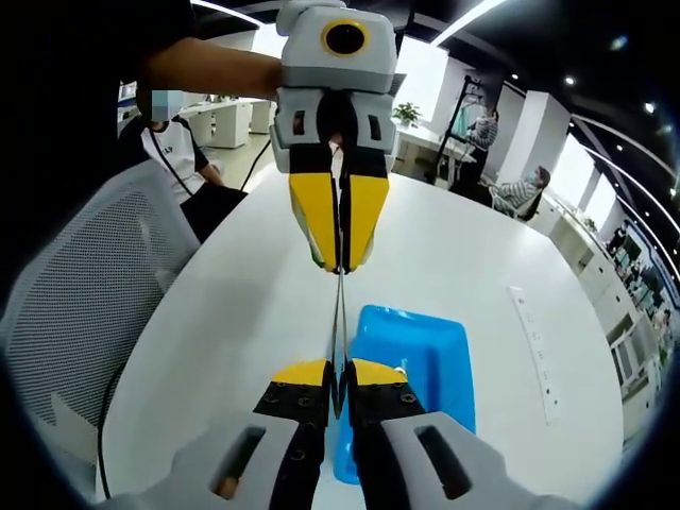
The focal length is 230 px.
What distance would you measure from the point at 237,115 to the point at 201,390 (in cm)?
346.0

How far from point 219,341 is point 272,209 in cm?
27.4

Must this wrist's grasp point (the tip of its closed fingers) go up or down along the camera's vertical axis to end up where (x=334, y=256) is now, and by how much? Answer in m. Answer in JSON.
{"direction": "up", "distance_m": 0.063}

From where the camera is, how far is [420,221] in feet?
1.60

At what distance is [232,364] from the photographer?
193 mm

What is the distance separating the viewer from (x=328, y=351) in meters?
0.23

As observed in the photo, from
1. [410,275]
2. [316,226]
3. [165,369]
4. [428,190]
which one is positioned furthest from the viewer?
[428,190]

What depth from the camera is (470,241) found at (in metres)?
0.47

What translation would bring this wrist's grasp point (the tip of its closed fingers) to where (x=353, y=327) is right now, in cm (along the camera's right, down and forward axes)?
(1.0, 1.9, 13.3)

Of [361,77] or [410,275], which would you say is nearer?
[361,77]

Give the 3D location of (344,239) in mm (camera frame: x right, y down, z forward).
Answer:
(2, -9, 105)

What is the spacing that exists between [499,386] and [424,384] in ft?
0.42

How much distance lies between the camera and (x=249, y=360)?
0.661 feet

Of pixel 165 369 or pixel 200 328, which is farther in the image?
pixel 200 328

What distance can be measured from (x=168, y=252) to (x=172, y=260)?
0.049 feet

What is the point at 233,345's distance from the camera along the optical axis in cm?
20.9

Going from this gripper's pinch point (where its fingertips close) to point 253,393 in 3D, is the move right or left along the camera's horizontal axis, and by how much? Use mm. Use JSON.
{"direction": "left", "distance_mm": 89}

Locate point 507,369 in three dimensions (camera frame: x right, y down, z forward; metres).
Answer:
(0.245, 0.162, 0.235)

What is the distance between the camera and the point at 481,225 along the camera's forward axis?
0.57 meters

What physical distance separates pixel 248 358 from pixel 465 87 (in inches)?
82.35

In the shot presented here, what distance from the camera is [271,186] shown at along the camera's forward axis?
479mm

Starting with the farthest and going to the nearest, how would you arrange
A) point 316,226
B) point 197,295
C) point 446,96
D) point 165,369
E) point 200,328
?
point 446,96 → point 197,295 → point 200,328 → point 165,369 → point 316,226

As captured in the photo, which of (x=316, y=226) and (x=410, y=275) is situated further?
(x=410, y=275)

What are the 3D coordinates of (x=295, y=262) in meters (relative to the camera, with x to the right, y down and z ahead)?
(-0.065, 0.004, 0.318)

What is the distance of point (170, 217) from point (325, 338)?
0.27m

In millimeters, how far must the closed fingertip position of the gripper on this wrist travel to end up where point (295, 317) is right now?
140

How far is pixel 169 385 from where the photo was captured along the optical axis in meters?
0.15
